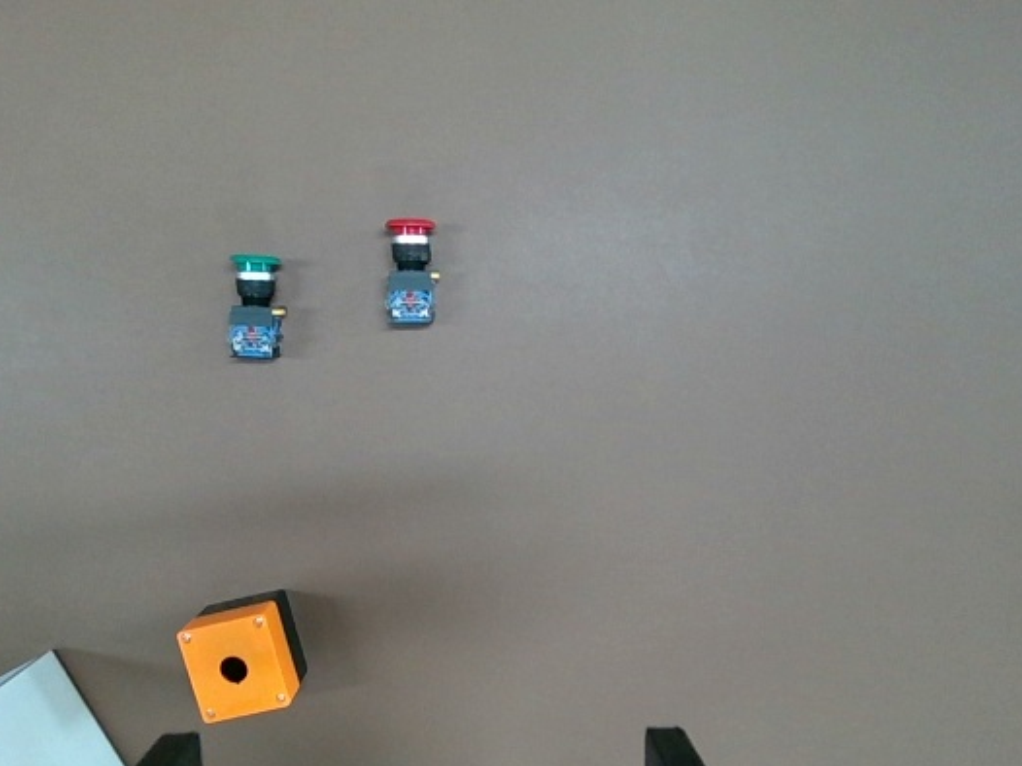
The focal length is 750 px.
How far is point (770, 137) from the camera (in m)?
0.574
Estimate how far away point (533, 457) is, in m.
0.618
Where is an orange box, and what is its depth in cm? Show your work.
Pixel: (243, 656)
Edges: (189, 673), (299, 641)
Size in pixels = √((299 - 189)² + (673 - 641)²) = 115 px
Physical size ≈ 8.8 cm
Depth = focal length · physical size / size in pixels = 750 · 8.8 / 115 = 57.4 cm
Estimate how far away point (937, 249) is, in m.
0.586
